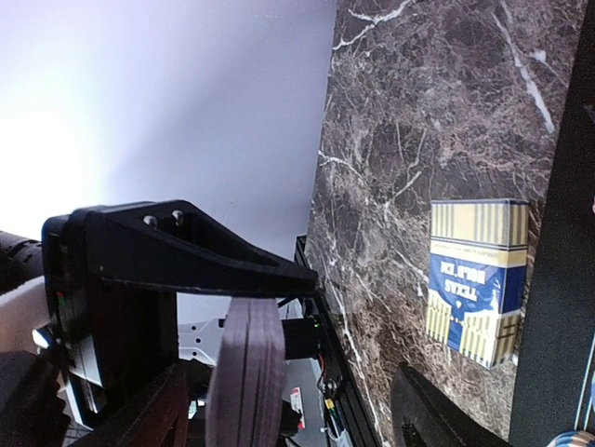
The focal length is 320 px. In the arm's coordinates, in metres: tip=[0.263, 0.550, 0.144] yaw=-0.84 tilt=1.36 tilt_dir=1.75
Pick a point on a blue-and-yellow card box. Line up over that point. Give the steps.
Blue-and-yellow card box: at (478, 244)
Where the gripper would land: (535, 329)
Gap right in the picture ≈ -0.029 m
Gap up in the picture ≈ 0.046 m
Picture right, in the arm's axes = (cos(yaw), sin(yaw)) = (cos(-0.84), sin(-0.84)) = (0.667, -0.745)
Picture up, in the arm's axes = (-sin(yaw), cos(yaw)) = (0.745, 0.667)
Move = gap right · picture right + gap up · picture up = -0.029 · (0.667, -0.745) + 0.046 · (0.745, 0.667) = (0.015, 0.052) m
Goal = tip + move = (0.263, 0.550) + (0.015, 0.052) = (0.278, 0.602) m
Length of the move = √(0.015² + 0.052²) = 0.054 m
Already lined up (within 0.02 m)? 0.054 ≥ 0.02, so no
